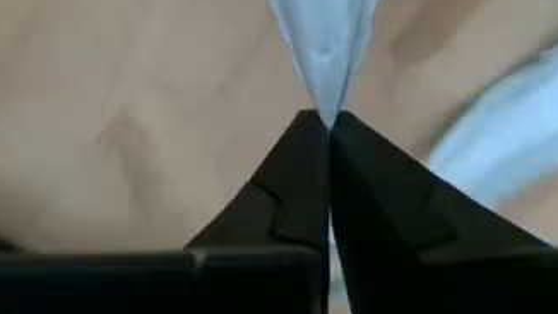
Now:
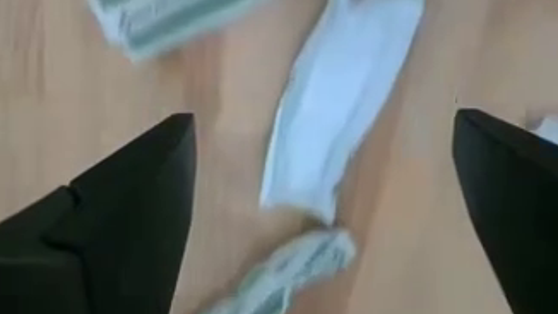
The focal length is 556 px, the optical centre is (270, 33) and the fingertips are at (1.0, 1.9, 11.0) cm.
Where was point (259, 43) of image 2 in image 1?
out of view
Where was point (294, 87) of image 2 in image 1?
[540, 71]
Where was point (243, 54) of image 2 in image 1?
[515, 1]
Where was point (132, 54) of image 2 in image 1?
out of view
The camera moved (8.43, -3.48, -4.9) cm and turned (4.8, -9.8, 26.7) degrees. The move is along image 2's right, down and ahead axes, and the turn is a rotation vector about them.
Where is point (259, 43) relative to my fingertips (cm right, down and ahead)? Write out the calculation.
In image 1: out of view, so can't triangulate
Depth ≈ 17.4 cm
Right of the camera = (x − centre x) × depth / focal length = (259 − 270) × 17.4 / 556 = -0.3 cm
Down from the camera = (y − centre y) × depth / focal length = (43 − 33) × 17.4 / 556 = 0.3 cm
From the fingertips = (right, down, depth) − fingertips = (-0.3, 0.3, 17.4) − (1.0, 1.9, 11.0) = (-1.3, -1.6, 6.4) cm
Between the fingers? no
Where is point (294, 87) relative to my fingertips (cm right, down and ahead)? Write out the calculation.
In image 1: (540, 71)
Lens distortion: small
Corrected for the turn = (540, 71) rotated by (-4.8, 9.8, -26.7) degrees = (664, -40)
Disparity in x = 664 − 294 = 370 px
Pixels from centre = 664 − 270 = 394 px
Depth = (focal length × move right − pixels from centre × move ahead) / disparity = (556 × 8.43 − 394 × (-4.9)) / 370 = (4687.08 − (-1930.6)) / 370 = 6617.68 / 370 = 17.9 cm
Right of the camera = (x − centre x) × depth / focal length = (294 − 270) × 17.9 / 556 = 0.8 cm
Down from the camera = (y − centre y) × depth / focal length = (87 − 33) × 17.9 / 556 = 1.7 cm
From the fingertips = (right, down, depth) − fingertips = (0.8, 1.7, 17.9) − (1.0, 1.9, 11.0) = (-0.2, -0.2, 6.9) cm
Between the fingers? no
